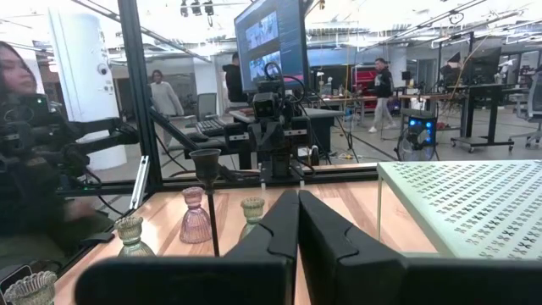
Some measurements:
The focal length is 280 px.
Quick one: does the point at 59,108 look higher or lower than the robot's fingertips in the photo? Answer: Higher
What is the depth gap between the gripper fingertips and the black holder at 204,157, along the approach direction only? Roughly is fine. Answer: 153 millimeters
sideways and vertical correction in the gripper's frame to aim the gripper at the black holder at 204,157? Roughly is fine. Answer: Left by 76 millimeters, down by 41 millimeters
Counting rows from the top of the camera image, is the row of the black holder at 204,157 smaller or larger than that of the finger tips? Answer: Smaller
